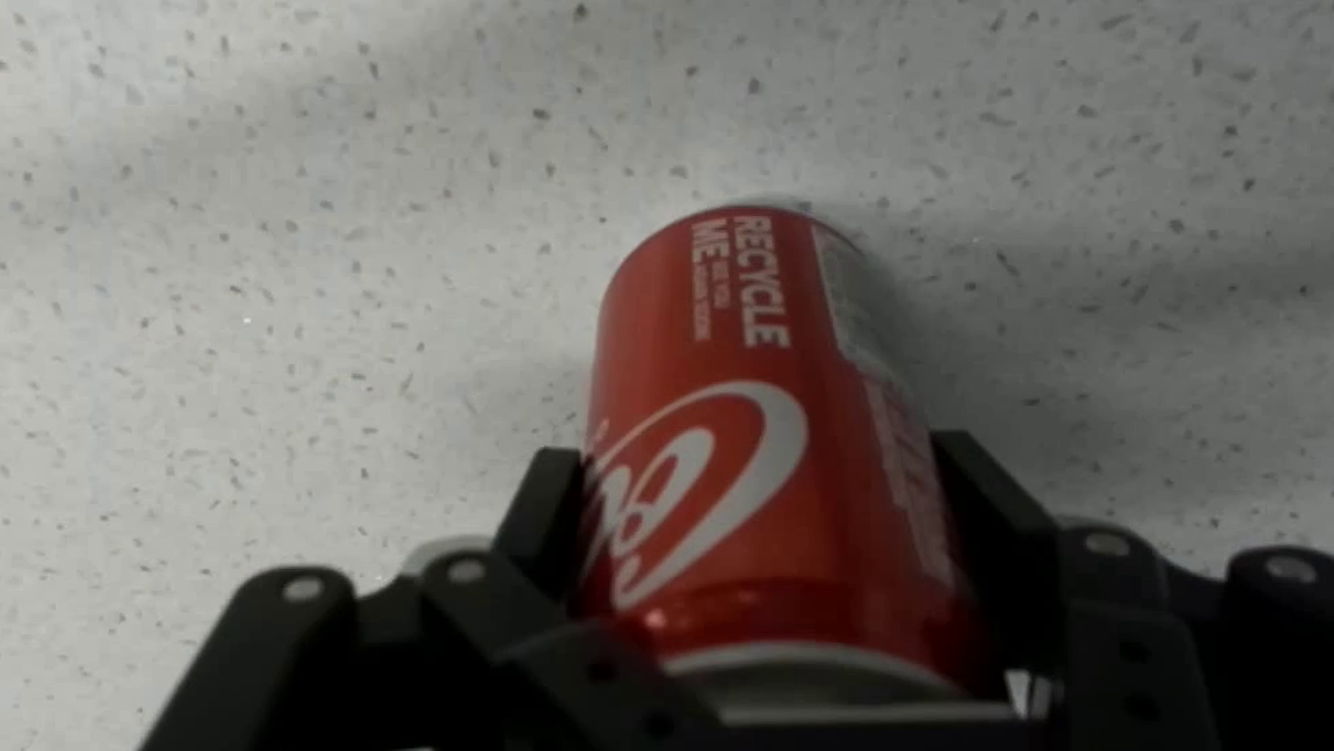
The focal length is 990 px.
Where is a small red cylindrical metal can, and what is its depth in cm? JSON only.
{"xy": [768, 571], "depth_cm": 11.9}
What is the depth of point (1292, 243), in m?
0.183
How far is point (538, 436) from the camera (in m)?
0.230
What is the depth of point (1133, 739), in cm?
8.2
